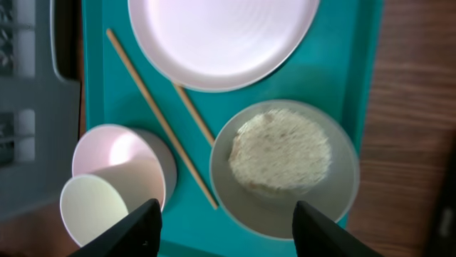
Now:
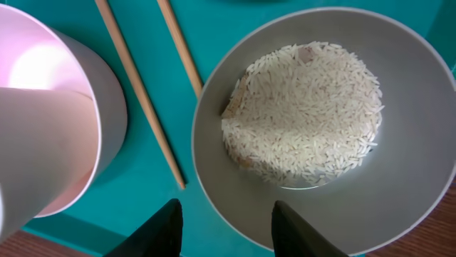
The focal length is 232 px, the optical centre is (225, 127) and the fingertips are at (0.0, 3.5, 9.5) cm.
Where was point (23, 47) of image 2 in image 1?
[113, 141]
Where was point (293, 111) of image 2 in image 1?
[269, 150]
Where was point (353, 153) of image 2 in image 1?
[318, 170]
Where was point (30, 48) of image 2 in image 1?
[115, 141]
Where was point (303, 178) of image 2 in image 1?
[290, 191]
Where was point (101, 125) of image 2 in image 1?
[163, 174]
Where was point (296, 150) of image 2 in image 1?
[278, 174]
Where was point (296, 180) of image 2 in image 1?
[285, 193]
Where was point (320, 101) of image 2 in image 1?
[284, 143]
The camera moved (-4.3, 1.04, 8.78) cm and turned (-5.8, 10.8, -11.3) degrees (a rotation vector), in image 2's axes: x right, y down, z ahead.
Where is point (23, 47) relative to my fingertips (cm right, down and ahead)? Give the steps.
Match in image 1: (113, 141)
Lens distortion: small
Without the rotation = (113, 141) rotated by (5.8, -10.8, 11.3) degrees = (54, 88)
Shift in y = 88 - 47 = 41 px
Pixels from centre = 88 - 127 = -39 px
Depth = (focal length * move down - pixels from centre * move ahead) / shift = (232 * 1.04 - (-39) * 8.78) / 41 = (241.28 - (-342.42)) / 41 = 583.7 / 41 = 14.2 cm
Right of the camera ~ -12.6 cm
Down from the camera ~ -5.0 cm
Offset = (right, down, depth) - fingertips = (-12.6, -5.0, 14.2) - (0.0, 3.5, 9.5) = (-12.6, -8.5, 4.7) cm
Between the fingers? no
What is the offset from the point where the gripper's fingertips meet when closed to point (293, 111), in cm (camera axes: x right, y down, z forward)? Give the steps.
Match in image 1: (269, 150)
Lens distortion: small
Without the rotation = (269, 150) rotated by (5.8, -10.8, 11.3) degrees = (222, 130)
Shift in x = 222 - 293 = -71 px
Pixels from centre = 222 - 225 = -3 px
Depth = (focal length * move right - pixels from centre * move ahead) / shift = (232 * (-4.3) - (-3) * 8.78) / (-71) = (-997.6 - (-26.34)) / (-71) = -971.26 / (-71) = 13.7 cm
Right of the camera = (x - centre x) * depth / focal length = (293 - 225) * 13.7 / 232 = 4.0 cm
Down from the camera = (y - centre y) * depth / focal length = (111 - 127) * 13.7 / 232 = -0.9 cm
Offset = (right, down, depth) - fingertips = (4.0, -0.9, 13.7) - (0.0, 3.5, 9.5) = (4.0, -4.4, 4.2) cm
Between the fingers? no
